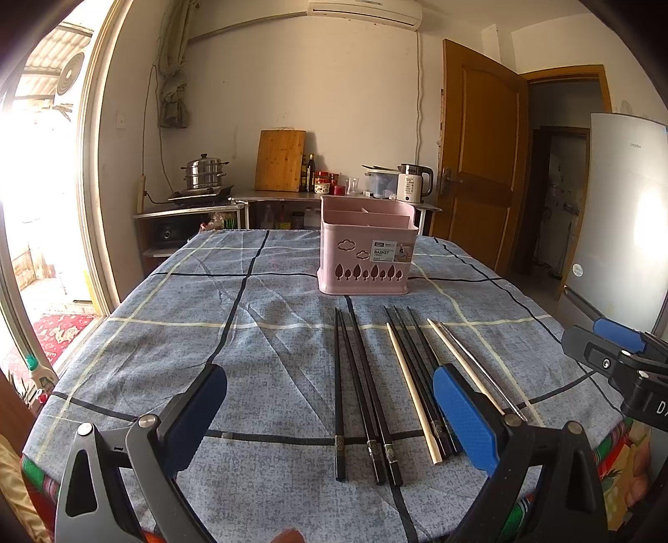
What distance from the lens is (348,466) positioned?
0.158 m

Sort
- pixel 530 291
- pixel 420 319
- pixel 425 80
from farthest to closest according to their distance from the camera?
pixel 530 291 → pixel 425 80 → pixel 420 319

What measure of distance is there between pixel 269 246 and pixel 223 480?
51.3cm

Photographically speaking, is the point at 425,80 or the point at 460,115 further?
the point at 425,80

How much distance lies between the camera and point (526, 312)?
0.362 meters

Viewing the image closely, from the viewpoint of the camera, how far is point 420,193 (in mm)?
1330

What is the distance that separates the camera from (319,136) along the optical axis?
60.20 inches

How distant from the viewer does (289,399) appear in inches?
8.44

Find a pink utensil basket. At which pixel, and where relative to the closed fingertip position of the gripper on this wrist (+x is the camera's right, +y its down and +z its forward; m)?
[366, 251], offset (0.053, -0.096, 0.245)

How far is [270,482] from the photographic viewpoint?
140 mm

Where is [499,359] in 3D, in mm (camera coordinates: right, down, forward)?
(210, 83, 262)

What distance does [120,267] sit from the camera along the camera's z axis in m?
1.104

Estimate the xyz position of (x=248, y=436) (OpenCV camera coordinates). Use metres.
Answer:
(-0.065, 0.114, 0.172)

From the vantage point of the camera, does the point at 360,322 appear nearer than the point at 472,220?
Yes

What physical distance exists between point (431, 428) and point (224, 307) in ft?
0.974

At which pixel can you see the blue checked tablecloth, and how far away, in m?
(251,334), 0.290 m

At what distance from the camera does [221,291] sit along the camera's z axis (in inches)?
14.82

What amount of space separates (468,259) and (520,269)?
294.7 centimetres

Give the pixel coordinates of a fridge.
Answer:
[626, 217]

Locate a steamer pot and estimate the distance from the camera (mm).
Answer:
(205, 171), 1268 mm

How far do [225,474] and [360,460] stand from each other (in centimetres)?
10.2
